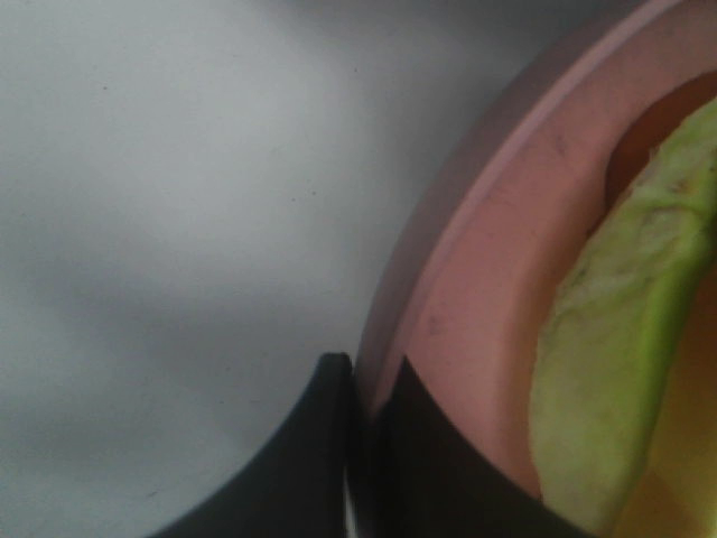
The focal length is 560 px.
camera-nearest of the point at (328, 262) and the point at (608, 466)	point at (608, 466)
camera-nearest of the point at (81, 446) and the point at (466, 460)	point at (466, 460)
camera-nearest of the point at (17, 471) and the point at (345, 373)	point at (345, 373)
spatial distance the point at (345, 373) to the point at (81, 446) (meters)	0.173
